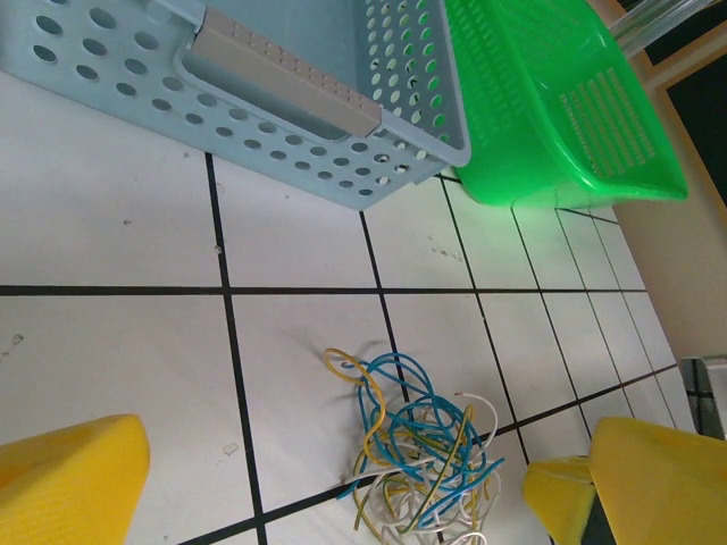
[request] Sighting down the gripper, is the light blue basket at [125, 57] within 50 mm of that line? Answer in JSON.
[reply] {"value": false}
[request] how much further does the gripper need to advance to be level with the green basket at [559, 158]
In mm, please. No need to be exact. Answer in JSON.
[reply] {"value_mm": 230}
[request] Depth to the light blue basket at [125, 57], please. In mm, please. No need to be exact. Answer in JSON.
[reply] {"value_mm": 172}
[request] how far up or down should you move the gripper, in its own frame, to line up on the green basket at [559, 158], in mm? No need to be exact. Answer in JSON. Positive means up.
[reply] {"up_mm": 10}
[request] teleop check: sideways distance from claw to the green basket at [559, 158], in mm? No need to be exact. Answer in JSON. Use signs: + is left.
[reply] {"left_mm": -128}
